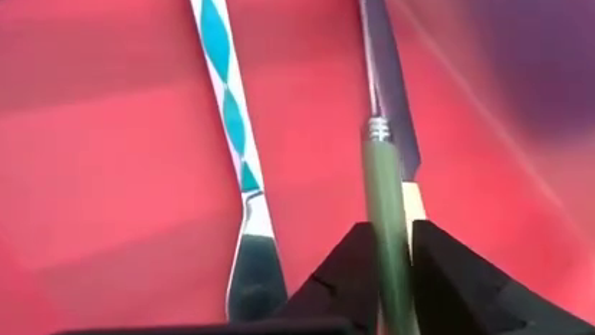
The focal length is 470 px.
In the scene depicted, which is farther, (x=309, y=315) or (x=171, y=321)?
(x=171, y=321)

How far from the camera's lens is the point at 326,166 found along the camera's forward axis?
166 mm

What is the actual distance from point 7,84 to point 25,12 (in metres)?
0.024

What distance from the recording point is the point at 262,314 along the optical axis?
0.454 feet

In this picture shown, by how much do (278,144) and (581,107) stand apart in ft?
0.374

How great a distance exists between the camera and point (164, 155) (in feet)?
0.490

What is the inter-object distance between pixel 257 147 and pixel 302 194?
0.072ft

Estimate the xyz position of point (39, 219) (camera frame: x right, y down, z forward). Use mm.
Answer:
(-67, 14, 131)

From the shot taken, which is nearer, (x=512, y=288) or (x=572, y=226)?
(x=512, y=288)

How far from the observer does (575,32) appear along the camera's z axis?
5.98 inches

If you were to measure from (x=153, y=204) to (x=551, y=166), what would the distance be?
15.9 cm

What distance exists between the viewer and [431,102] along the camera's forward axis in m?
0.194

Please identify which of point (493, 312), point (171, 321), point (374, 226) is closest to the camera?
point (493, 312)

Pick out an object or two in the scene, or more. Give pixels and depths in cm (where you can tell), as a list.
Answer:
- blade (374, 36)
- slim green-handled knife (383, 115)
- blue-and-white checked-handled utensil (216, 58): 15.8 cm

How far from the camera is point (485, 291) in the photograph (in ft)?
0.223

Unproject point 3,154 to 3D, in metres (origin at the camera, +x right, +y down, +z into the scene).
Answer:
(-0.077, -0.003, 0.133)

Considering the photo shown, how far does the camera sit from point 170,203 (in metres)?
0.146

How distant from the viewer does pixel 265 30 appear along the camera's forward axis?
6.86 inches
